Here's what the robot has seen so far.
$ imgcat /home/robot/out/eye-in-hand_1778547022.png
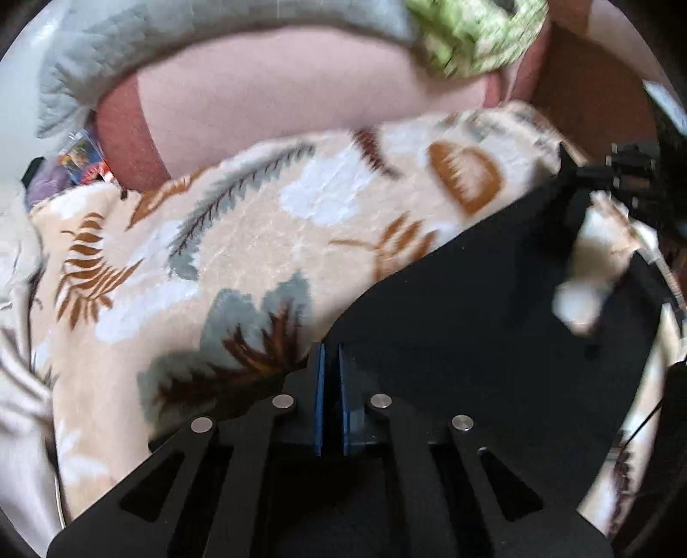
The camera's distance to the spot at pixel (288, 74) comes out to 11 in.
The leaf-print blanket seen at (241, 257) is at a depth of 8 in.
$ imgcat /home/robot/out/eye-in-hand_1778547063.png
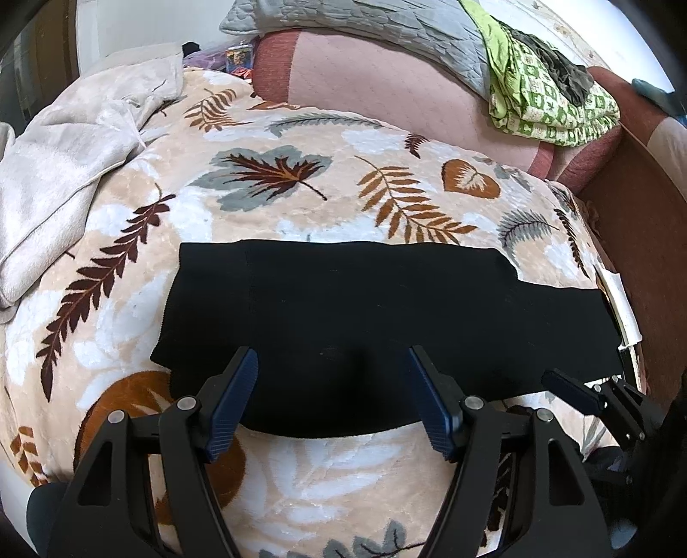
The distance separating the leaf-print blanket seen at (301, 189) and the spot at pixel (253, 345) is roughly 7 in.
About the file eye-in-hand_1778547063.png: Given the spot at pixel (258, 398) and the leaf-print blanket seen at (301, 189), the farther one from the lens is the leaf-print blanket seen at (301, 189).
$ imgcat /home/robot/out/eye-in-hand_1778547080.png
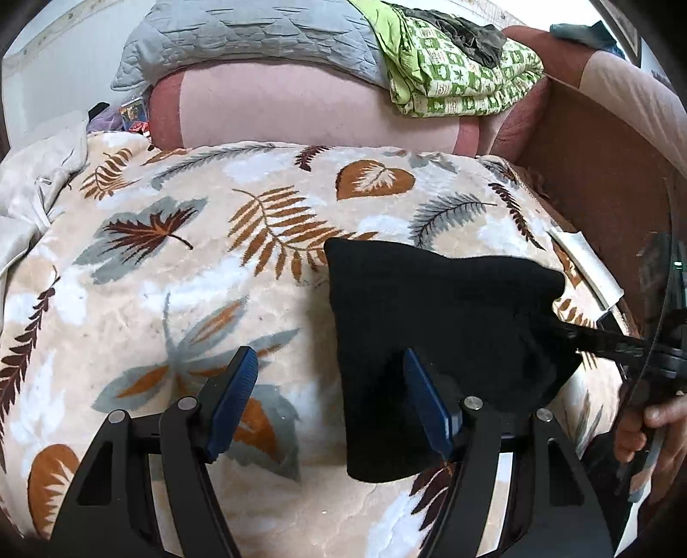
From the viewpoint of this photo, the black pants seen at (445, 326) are 6 in away.
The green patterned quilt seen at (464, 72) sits 14 in from the camera.
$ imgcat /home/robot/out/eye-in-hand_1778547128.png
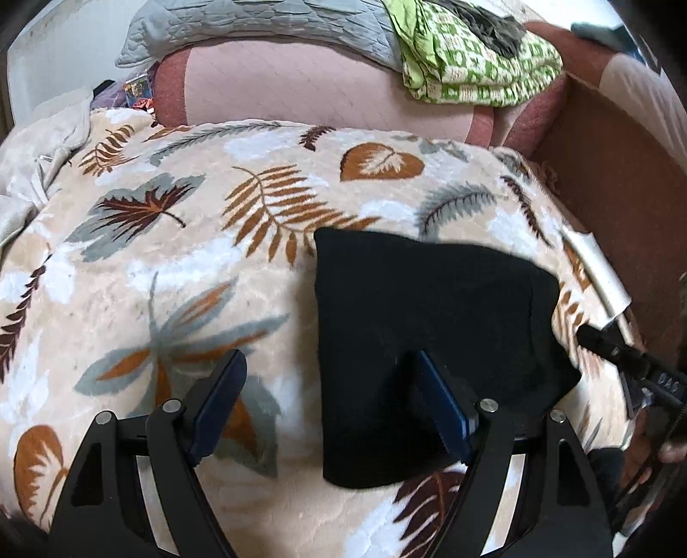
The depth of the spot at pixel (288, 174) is 12 in.
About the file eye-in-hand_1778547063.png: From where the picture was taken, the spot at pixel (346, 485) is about 5 in away.
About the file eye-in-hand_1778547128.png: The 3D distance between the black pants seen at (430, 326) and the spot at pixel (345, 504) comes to 5 in.
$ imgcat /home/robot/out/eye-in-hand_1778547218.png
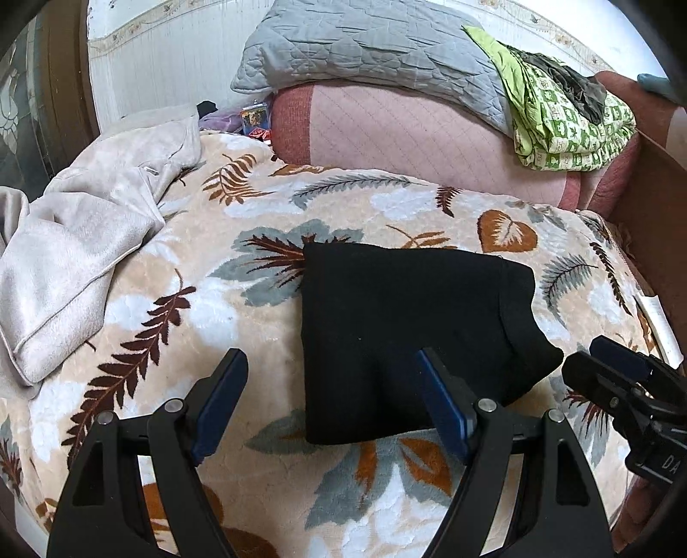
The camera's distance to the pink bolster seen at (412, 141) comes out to 18 in.
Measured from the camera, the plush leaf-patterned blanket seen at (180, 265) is 10 in away.
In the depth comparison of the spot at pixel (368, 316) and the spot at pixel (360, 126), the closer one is the spot at pixel (368, 316).
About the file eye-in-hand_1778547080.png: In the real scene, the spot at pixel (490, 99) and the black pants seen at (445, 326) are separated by 24 in, point to point.
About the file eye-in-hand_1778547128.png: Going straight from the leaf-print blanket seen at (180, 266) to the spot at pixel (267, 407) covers 5 in.
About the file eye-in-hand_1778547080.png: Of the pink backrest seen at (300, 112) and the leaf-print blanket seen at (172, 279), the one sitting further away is the pink backrest.
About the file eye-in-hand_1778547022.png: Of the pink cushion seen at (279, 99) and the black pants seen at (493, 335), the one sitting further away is the pink cushion.
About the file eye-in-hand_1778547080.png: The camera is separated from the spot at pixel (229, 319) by 8 in.
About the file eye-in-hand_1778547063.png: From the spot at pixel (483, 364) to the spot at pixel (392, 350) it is 3 in.
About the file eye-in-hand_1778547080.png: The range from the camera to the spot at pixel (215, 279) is 9 in.
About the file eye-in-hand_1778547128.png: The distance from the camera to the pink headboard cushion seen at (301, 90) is 16 in.
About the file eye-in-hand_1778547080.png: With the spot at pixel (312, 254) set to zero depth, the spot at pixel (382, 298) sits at -3 in.
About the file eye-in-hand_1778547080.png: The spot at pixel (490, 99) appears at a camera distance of 17 in.
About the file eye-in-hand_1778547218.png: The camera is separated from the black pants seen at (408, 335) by 7 in.
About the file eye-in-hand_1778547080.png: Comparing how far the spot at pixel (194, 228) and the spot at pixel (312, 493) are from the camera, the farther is the spot at pixel (194, 228).
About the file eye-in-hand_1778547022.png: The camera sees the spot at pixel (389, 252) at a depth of 8 in.
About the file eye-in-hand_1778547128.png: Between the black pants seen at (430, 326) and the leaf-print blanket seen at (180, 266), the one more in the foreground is the black pants.
